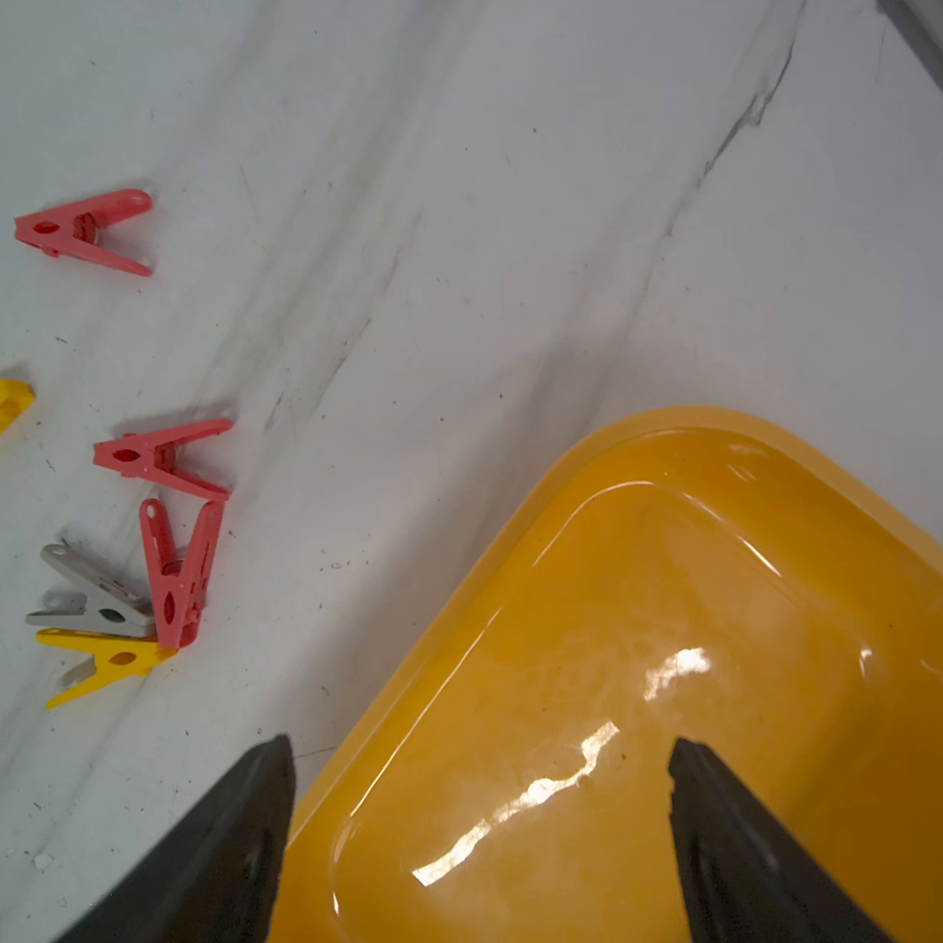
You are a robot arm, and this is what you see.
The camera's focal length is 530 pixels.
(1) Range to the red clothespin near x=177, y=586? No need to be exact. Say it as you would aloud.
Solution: eight inches
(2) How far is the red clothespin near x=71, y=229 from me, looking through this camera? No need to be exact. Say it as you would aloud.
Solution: eight inches
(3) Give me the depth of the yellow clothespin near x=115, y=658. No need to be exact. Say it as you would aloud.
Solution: eight inches
